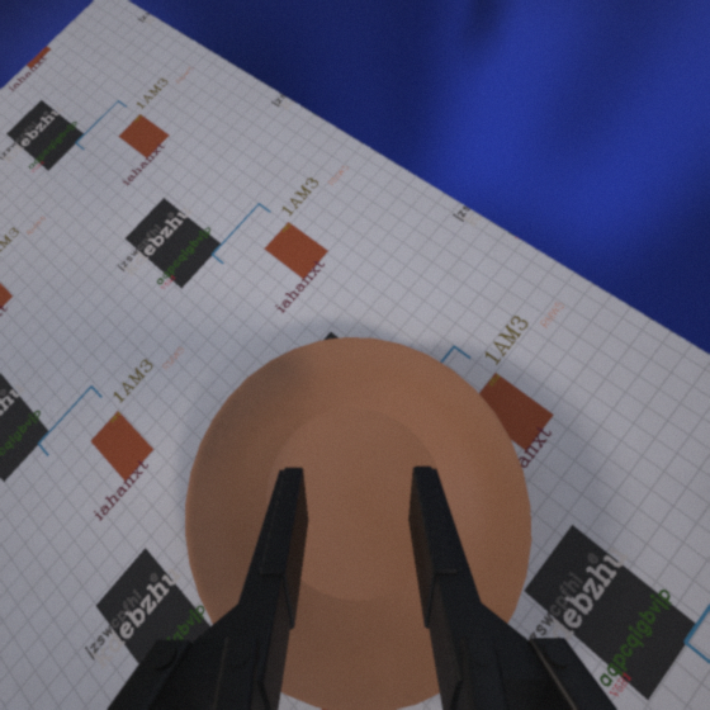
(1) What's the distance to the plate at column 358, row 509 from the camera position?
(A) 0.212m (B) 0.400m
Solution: A
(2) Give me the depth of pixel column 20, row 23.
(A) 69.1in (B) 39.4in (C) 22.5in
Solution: A
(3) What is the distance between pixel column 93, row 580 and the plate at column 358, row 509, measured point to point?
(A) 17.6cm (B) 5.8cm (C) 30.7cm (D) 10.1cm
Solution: A
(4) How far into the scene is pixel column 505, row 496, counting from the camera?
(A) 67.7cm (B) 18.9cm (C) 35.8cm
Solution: B
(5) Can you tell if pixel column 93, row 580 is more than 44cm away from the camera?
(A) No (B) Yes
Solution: A
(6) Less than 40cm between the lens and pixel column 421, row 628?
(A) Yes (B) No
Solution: A
